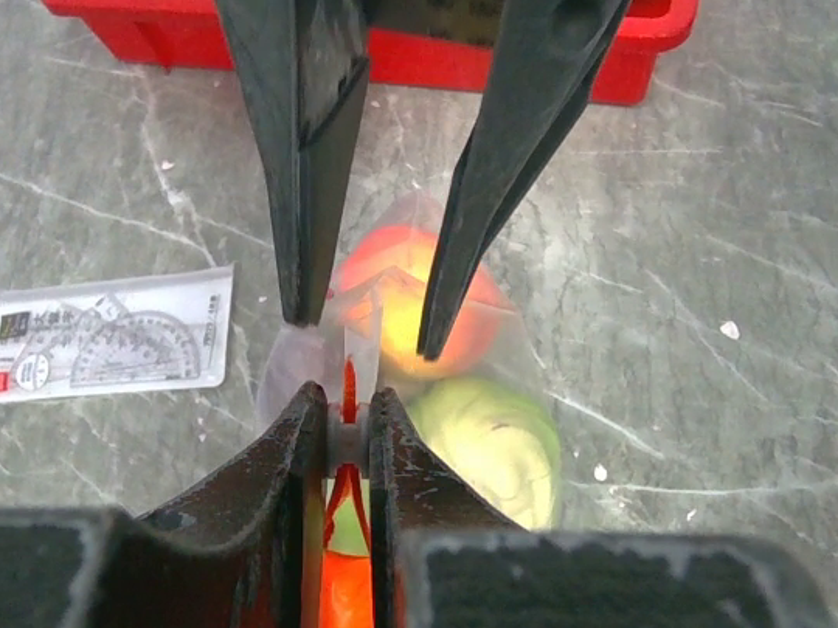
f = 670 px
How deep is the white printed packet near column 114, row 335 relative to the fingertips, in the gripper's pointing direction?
The white printed packet near column 114, row 335 is 18.7 centimeters ahead.
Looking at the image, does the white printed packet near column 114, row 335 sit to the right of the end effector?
no
